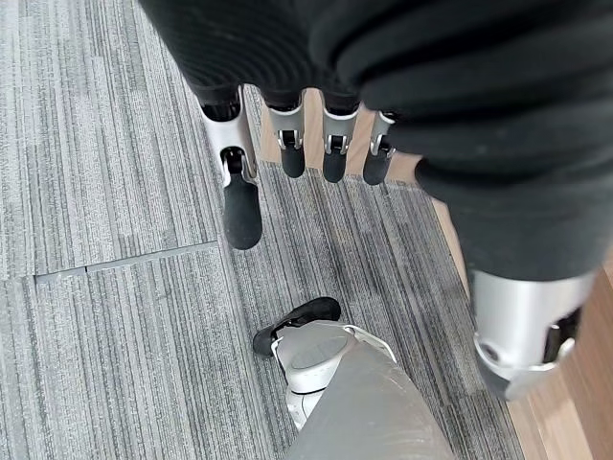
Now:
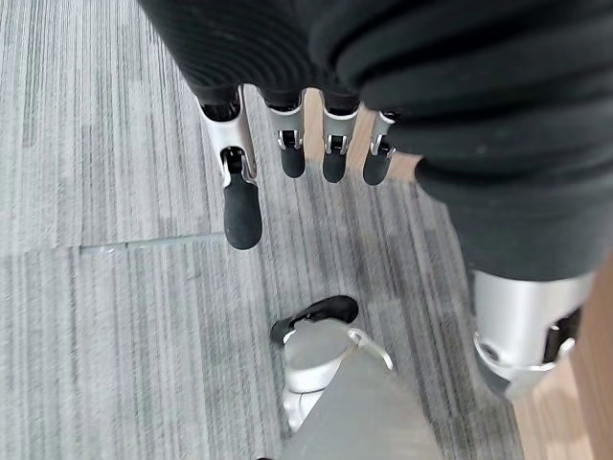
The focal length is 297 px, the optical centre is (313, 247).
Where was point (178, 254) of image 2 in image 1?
[144, 273]
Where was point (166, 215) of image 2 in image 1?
[127, 233]
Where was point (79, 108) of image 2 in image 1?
[22, 128]
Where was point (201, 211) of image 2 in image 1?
[165, 225]
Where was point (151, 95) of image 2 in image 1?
[101, 108]
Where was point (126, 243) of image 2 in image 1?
[86, 267]
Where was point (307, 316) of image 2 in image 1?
[289, 323]
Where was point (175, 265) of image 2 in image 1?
[143, 285]
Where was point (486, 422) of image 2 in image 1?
[477, 406]
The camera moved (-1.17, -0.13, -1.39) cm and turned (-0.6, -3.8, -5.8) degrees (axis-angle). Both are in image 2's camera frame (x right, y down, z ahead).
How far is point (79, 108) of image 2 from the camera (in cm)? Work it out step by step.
Same point in image 1: (22, 128)
Lens distortion: small
Without the rotation = (22, 128) rotated by (0.6, 3.8, 5.8) degrees = (70, 105)
Shift in x = 70 - 79 = -9 px, too small to triangulate
Depth by eye ~ 61.6 cm
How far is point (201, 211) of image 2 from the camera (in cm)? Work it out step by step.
Same point in image 1: (165, 225)
Lens distortion: small
Without the rotation = (165, 225) rotated by (0.6, 3.8, 5.8) degrees = (192, 209)
Shift in x = 192 - 201 = -9 px, too small to triangulate
Depth by eye ~ 60.9 cm
